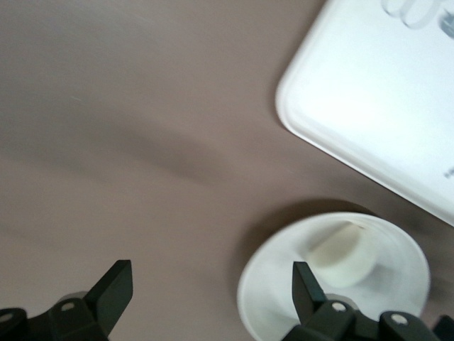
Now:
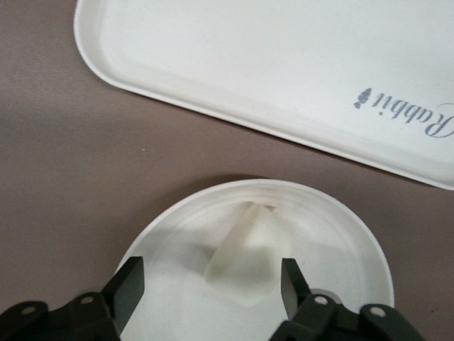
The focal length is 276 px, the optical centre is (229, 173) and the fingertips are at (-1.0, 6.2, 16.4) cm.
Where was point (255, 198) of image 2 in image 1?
[354, 220]
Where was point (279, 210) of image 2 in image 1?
[366, 231]
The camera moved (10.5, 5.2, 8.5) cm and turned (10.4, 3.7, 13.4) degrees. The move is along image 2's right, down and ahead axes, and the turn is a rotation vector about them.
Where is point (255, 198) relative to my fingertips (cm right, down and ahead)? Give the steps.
Match in image 1: (354, 220)
Lens distortion: small
Corrected for the turn = (354, 220) rotated by (-10.4, -3.7, -13.4) degrees = (351, 242)
Shift in x = 351 - 255 = 96 px
Pixels from centre = 351 - 229 = 122 px
Depth = (focal length · move right - pixels from centre · move ahead) / shift = (276 · 10.5 - 122 · 8.5) / 96 = (2898 - 1037) / 96 = 1861 / 96 = 19.4 cm
Right of the camera = (x - centre x) · depth / focal length = (255 - 229) · 19.4 / 276 = 1.8 cm
Down from the camera = (y - centre y) · depth / focal length = (198 - 173) · 19.4 / 276 = 1.8 cm
From the fingertips = (right, down, depth) - fingertips = (1.8, 1.8, 19.4) - (-1.0, 6.2, 16.4) = (2.8, -4.4, 3.0) cm
Is that point where the fingertips would close? no
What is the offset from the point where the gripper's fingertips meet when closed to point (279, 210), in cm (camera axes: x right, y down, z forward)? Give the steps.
Match in image 1: (366, 231)
Lens distortion: small
Corrected for the turn = (366, 231) rotated by (-10.4, -3.7, -13.4) degrees = (366, 250)
Shift in x = 366 - 279 = 87 px
Pixels from centre = 366 - 229 = 137 px
Depth = (focal length · move right - pixels from centre · move ahead) / shift = (276 · 10.5 - 137 · 8.5) / 87 = (2898 - 1164.5) / 87 = 1733.5 / 87 = 19.9 cm
Right of the camera = (x - centre x) · depth / focal length = (279 - 229) · 19.9 / 276 = 3.6 cm
Down from the camera = (y - centre y) · depth / focal length = (210 - 173) · 19.9 / 276 = 2.7 cm
From the fingertips = (right, down, depth) - fingertips = (3.6, 2.7, 19.9) - (-1.0, 6.2, 16.4) = (4.6, -3.5, 3.5) cm
Is that point where the fingertips would close? no
